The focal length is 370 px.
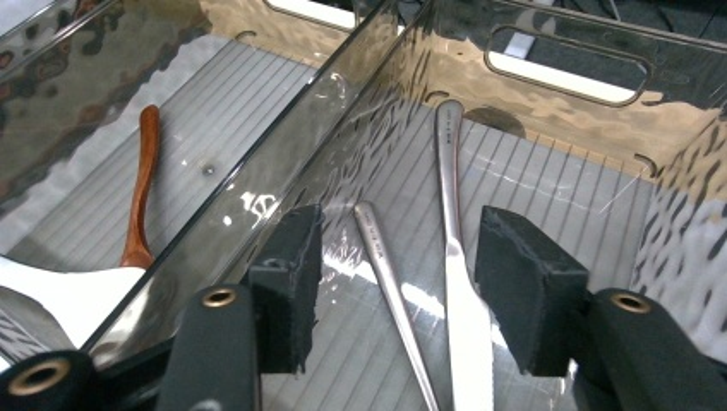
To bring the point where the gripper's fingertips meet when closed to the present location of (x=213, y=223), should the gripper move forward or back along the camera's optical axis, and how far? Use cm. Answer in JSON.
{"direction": "forward", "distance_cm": 3.6}

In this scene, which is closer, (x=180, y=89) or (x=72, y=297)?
(x=72, y=297)

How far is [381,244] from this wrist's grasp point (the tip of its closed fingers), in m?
0.097

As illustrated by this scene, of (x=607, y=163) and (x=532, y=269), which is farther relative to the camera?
(x=607, y=163)

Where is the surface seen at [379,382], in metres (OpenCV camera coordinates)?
(0.008, 0.084, 0.175)

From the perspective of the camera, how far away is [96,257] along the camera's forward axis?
220 millimetres

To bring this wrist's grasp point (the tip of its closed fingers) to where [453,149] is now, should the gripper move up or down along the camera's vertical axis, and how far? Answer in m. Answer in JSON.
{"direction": "up", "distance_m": 0.042}

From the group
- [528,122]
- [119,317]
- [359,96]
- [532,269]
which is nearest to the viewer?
[532,269]

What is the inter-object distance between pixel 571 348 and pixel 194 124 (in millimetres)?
268

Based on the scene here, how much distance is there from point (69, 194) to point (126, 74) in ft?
0.294

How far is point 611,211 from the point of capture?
0.690ft

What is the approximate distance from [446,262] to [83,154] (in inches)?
9.70

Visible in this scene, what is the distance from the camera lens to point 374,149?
0.698 ft

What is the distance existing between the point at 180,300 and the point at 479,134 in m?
0.196

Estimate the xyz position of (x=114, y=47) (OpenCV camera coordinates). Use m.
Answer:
(-0.166, -0.106, 0.247)

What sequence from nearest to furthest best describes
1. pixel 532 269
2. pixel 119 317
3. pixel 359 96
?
pixel 532 269 → pixel 119 317 → pixel 359 96

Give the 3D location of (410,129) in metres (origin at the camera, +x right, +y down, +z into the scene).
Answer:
(0.032, -0.051, 0.251)

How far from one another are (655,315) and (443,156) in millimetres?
180

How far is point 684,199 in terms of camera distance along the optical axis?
0.577 feet

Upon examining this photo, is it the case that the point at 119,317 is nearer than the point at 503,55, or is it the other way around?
the point at 119,317

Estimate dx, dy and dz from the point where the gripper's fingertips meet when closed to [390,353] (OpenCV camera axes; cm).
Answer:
(0.4, 6.6, 6.9)

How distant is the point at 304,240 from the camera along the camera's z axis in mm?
83

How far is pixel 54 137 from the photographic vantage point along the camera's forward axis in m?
0.232

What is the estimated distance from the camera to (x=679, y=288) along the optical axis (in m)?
0.149

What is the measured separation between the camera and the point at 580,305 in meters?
0.071

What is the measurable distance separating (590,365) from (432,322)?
0.124 metres

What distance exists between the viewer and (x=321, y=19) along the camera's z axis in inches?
10.34
